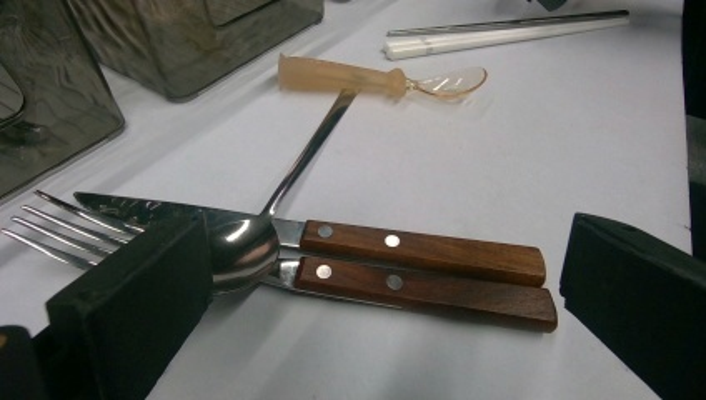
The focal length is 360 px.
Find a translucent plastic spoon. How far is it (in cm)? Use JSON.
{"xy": [307, 74], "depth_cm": 22.1}
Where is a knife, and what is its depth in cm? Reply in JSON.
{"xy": [493, 262], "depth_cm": 14.1}
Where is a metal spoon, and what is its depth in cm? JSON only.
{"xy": [243, 239], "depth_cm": 12.9}
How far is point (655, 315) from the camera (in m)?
0.07
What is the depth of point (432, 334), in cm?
13.5
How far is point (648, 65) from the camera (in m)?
0.28
